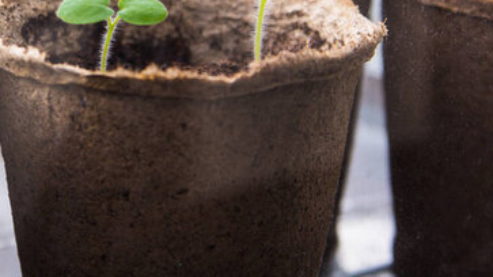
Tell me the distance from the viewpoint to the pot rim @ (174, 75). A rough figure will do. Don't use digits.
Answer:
Two hundred thirty-one millimetres.
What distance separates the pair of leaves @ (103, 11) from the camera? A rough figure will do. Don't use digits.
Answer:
Two hundred forty-nine millimetres.
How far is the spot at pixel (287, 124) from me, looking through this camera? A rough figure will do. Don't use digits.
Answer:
Two hundred forty-one millimetres.
